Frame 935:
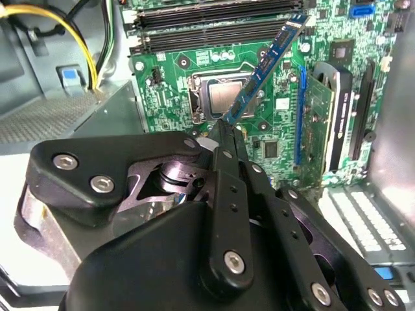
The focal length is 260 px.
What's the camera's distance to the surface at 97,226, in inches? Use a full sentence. Measured from the camera, the surface at 97,226 is 2.9 in away.
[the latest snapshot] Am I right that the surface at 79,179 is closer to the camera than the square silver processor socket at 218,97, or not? Yes.
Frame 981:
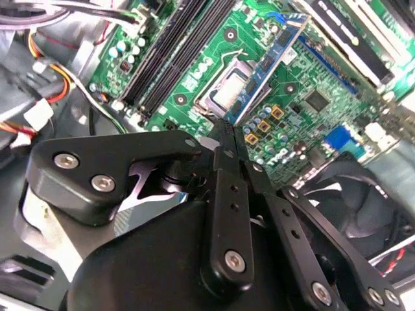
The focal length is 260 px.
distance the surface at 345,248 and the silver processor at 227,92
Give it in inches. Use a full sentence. The surface at 345,248 and the silver processor at 227,92 sit about 6.9 in from each other.
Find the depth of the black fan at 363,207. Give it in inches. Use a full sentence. Seen from the camera, the black fan at 363,207 lies at a depth of 7.3 in.
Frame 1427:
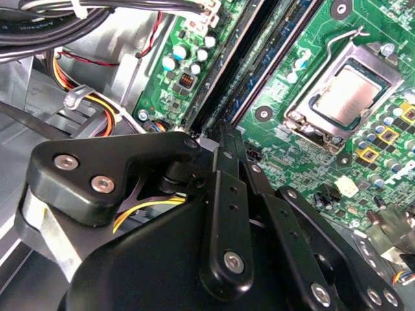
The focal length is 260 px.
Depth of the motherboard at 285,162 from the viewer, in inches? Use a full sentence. In this image, the depth of the motherboard at 285,162 is roughly 7.9 in.
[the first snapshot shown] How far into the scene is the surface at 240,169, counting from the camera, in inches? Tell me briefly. The surface at 240,169 is at a depth of 5.1 in.
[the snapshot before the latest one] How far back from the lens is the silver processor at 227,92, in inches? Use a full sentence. The picture puts the silver processor at 227,92 at a depth of 9.5 in.
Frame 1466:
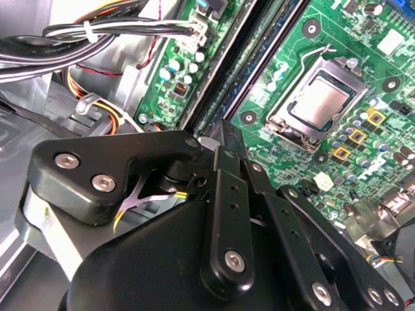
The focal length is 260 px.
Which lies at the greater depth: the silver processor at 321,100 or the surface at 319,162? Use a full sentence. For the silver processor at 321,100 versus the surface at 319,162, the deeper object is the surface at 319,162.
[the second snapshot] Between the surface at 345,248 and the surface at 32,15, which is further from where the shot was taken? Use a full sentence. Of the pair the surface at 32,15 and the surface at 345,248, the one farther out is the surface at 32,15.
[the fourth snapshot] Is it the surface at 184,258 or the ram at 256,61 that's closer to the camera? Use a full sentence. From the camera's viewpoint, the closer of the surface at 184,258 and the ram at 256,61 is the surface at 184,258.
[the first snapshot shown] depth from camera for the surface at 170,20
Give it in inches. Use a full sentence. From the lens, the surface at 170,20 is about 8.7 in away.
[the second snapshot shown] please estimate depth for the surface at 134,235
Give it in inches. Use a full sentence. The surface at 134,235 has a depth from the camera of 2.7 in.
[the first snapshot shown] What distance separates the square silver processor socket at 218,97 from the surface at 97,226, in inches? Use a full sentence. The real-world distance between the square silver processor socket at 218,97 and the surface at 97,226 is approximately 8.0 in.
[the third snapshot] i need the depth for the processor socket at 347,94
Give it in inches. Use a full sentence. From where the picture was taken, the processor socket at 347,94 is about 6.5 in away.
